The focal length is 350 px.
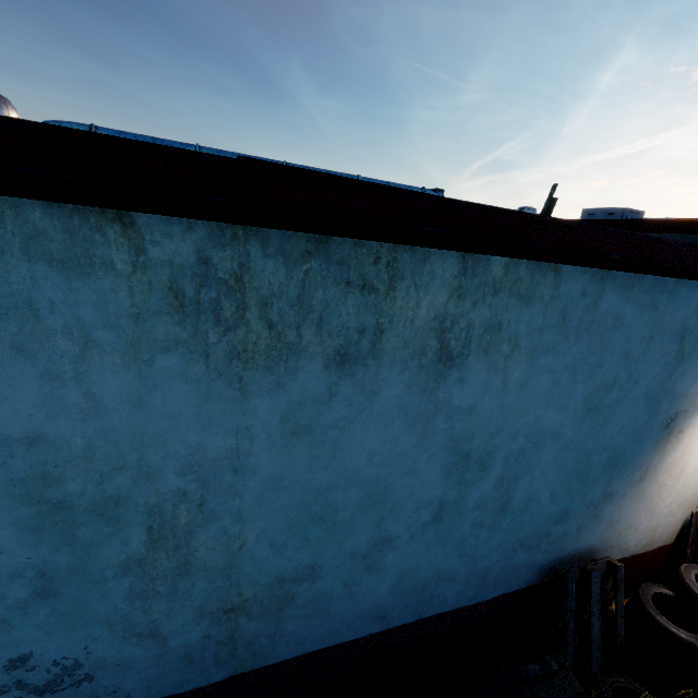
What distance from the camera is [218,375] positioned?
5.98ft

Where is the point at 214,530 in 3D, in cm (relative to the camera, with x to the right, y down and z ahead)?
(-82, 110, 212)

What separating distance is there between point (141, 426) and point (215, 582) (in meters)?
1.23

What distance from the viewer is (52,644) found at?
2.01 meters

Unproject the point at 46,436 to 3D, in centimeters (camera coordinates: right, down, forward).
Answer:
(-143, 41, 165)

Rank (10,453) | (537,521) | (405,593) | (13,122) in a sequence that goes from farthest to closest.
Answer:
1. (537,521)
2. (405,593)
3. (10,453)
4. (13,122)

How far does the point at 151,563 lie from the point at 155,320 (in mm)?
1478

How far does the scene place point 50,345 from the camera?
5.04 ft

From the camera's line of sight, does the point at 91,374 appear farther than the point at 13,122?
Yes

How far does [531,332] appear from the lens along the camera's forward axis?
8.04ft

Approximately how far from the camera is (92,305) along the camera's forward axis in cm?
154

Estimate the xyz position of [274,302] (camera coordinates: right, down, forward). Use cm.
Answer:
(-38, -24, 180)

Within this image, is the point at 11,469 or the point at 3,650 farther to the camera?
the point at 3,650

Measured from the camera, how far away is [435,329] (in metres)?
2.18

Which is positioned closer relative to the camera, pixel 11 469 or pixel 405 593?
pixel 11 469

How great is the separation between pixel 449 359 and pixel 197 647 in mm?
2598

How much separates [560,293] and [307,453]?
79.7 inches

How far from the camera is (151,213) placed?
4.77 feet

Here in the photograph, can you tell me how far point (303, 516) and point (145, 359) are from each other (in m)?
1.41

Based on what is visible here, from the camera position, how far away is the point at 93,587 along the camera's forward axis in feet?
6.50

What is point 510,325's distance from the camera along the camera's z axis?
7.77 feet

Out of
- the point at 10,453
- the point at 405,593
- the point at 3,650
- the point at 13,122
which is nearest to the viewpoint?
the point at 13,122

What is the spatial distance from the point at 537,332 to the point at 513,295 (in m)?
0.39
